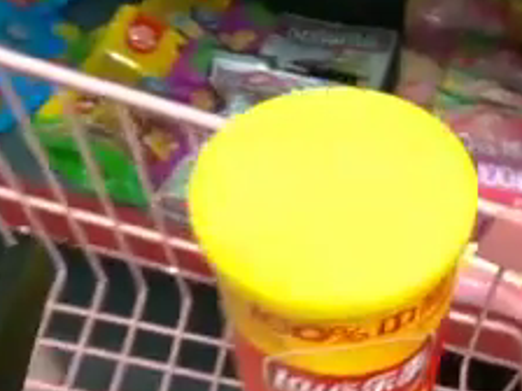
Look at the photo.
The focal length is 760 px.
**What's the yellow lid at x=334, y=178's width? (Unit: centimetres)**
6.9 centimetres or so.

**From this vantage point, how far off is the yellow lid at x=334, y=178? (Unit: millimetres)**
It's 187 millimetres away.

